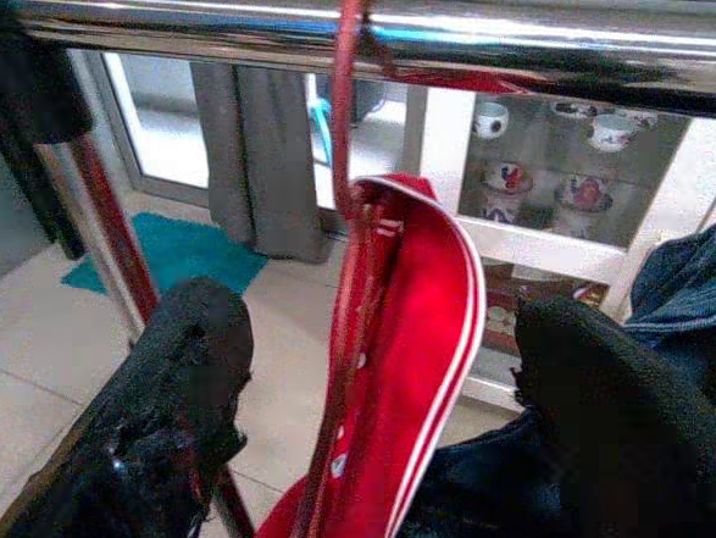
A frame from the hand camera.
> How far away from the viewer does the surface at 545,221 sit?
Roughly 73.3 cm.
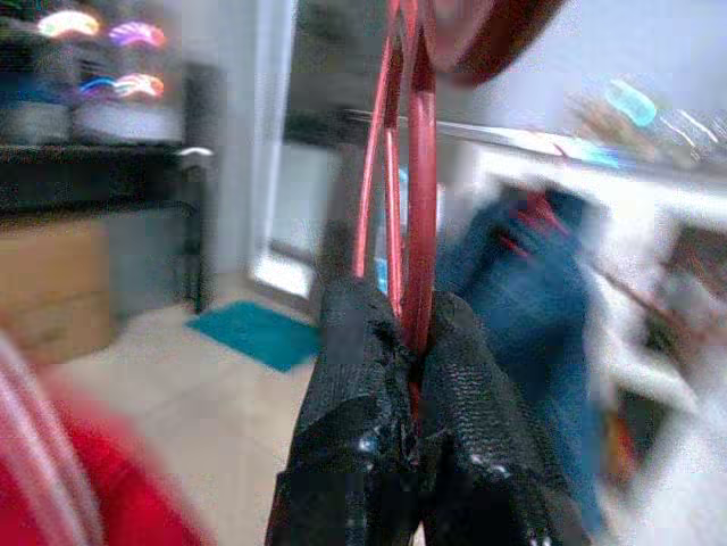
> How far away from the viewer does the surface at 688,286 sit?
Roughly 89.3 cm.
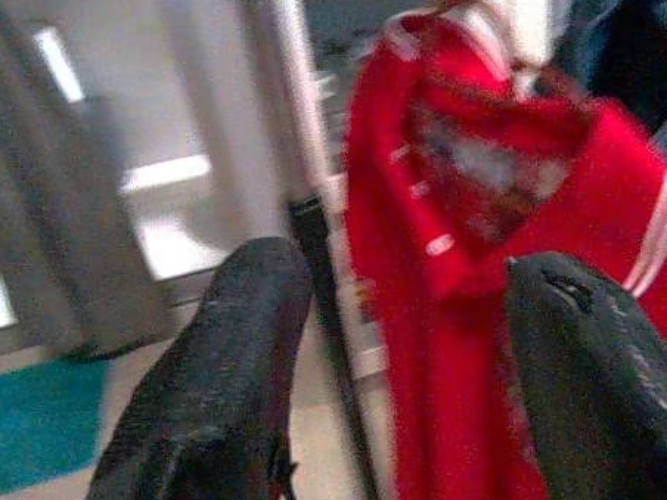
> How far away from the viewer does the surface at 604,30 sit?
Roughly 36.9 cm.
